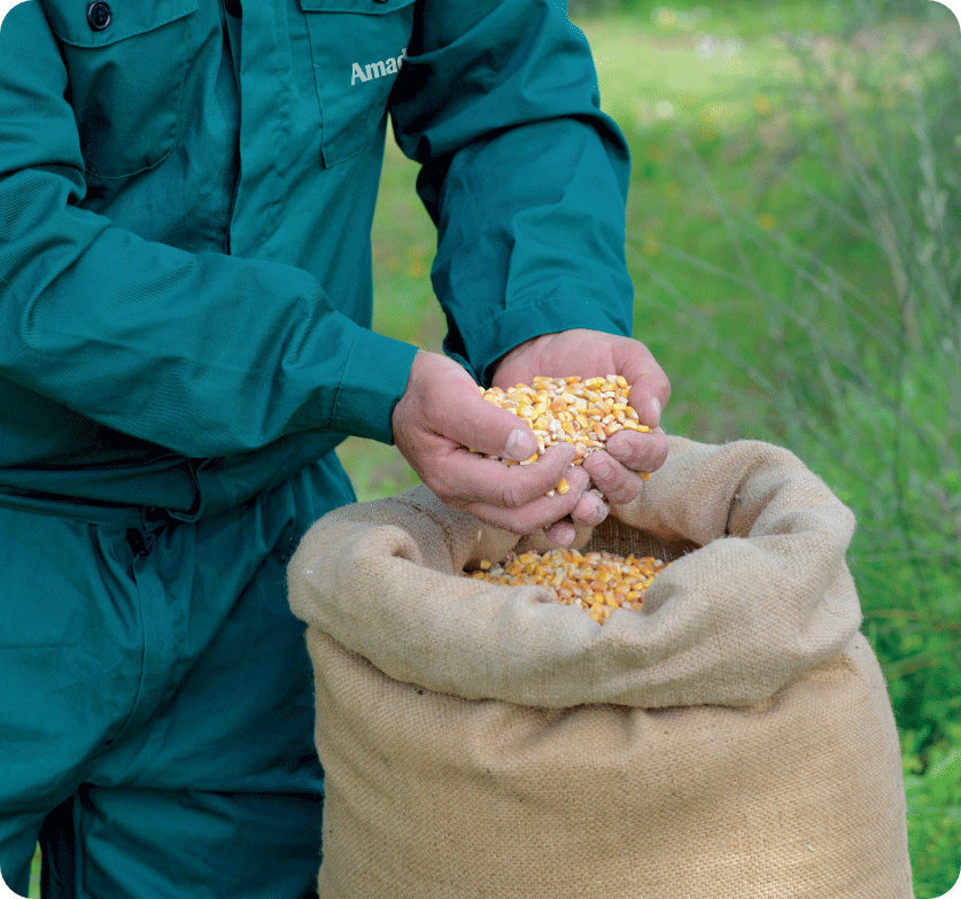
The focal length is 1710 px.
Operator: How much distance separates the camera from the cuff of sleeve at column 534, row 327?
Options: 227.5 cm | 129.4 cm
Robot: 129.4 cm
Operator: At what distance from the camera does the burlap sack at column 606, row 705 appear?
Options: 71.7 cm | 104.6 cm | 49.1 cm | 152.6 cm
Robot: 104.6 cm
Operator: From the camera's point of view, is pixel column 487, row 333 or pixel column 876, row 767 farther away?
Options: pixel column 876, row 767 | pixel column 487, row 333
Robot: pixel column 487, row 333
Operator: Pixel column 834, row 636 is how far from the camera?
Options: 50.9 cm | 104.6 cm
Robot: 104.6 cm
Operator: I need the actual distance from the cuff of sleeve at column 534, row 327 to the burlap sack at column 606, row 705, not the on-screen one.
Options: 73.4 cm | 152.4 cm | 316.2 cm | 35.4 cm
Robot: 35.4 cm
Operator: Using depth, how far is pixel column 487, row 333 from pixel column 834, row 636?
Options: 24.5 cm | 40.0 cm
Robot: 40.0 cm
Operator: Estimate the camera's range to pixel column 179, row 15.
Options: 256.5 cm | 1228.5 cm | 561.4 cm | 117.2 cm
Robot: 117.2 cm
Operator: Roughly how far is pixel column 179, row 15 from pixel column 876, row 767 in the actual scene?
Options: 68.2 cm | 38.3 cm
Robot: 68.2 cm
